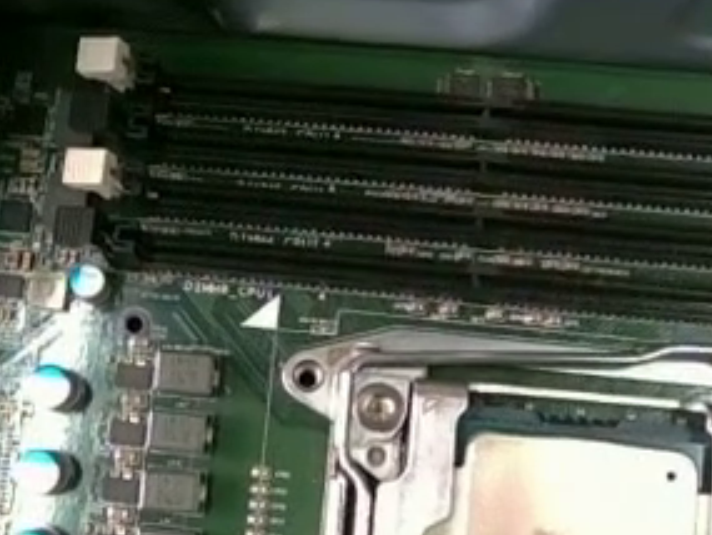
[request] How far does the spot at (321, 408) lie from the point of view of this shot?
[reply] 0.175 meters.
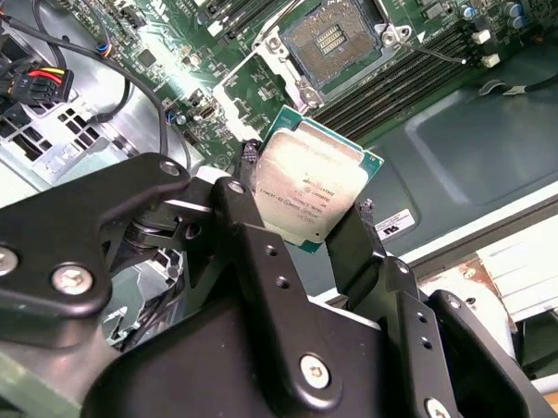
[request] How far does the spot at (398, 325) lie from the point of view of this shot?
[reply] 0.092 meters.
